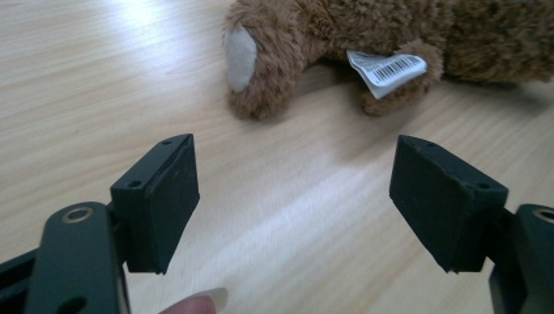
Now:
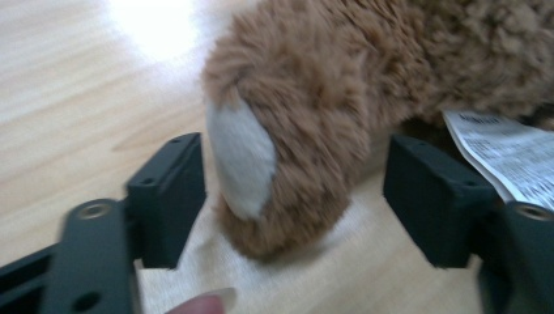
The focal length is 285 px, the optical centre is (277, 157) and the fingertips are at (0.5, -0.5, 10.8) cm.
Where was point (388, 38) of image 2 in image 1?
[309, 5]
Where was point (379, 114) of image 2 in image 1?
[309, 45]
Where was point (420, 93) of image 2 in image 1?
[329, 35]
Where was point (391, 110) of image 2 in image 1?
[315, 44]
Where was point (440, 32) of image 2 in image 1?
[334, 3]
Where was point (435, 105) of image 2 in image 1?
[340, 44]
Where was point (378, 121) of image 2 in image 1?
[309, 48]
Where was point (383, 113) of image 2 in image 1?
[311, 45]
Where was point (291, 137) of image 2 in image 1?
[263, 39]
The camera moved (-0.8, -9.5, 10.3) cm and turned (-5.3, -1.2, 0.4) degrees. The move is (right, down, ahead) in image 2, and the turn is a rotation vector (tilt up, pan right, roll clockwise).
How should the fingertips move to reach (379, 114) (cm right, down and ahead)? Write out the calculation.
Same point in image 1: (309, 45)
Lens distortion: small
With the camera's turn undone = (309, 45) rotated by (5.3, 1.2, -0.4) degrees = (316, 13)
Disparity in y = 13 - 114 = -101 px
Pixels from centre = 13 - 157 = -144 px
Depth = (focal length * move down - pixels from centre * move ahead) / disparity = (285 * (-9.5) - (-144) * 10.3) / (-101) = (-2707.5 - (-1483.2)) / (-101) = -1224.3 / (-101) = 12.1 cm
Right of the camera = (x - centre x) * depth / focal length = (379 - 277) * 12.1 / 285 = 4.3 cm
Down from the camera = (y - centre y) * depth / focal length = (114 - 157) * 12.1 / 285 = -1.8 cm
Offset = (right, down, depth) - fingertips = (4.3, -1.8, 12.1) - (0.5, -0.5, 10.8) = (3.8, -1.3, 1.3) cm
Between the fingers? no
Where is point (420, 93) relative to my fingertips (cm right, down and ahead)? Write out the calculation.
Same point in image 1: (329, 35)
Lens distortion: small
With the camera's turn undone = (329, 35) rotated by (5.3, 1.2, -0.4) degrees = (337, 1)
Disparity in y = 1 - 93 = -92 px
Pixels from centre = 1 - 157 = -156 px
Depth = (focal length * move down - pixels from centre * move ahead) / disparity = (285 * (-9.5) - (-156) * 10.3) / (-92) = (-2707.5 - (-1606.8)) / (-92) = -1100.7 / (-92) = 12.0 cm
Right of the camera = (x - centre x) * depth / focal length = (420 - 277) * 12.0 / 285 = 6.0 cm
Down from the camera = (y - centre y) * depth / focal length = (93 - 157) * 12.0 / 285 = -2.7 cm
Offset = (right, down, depth) - fingertips = (6.0, -2.7, 12.0) - (0.5, -0.5, 10.8) = (5.5, -2.2, 1.2) cm
Between the fingers? no
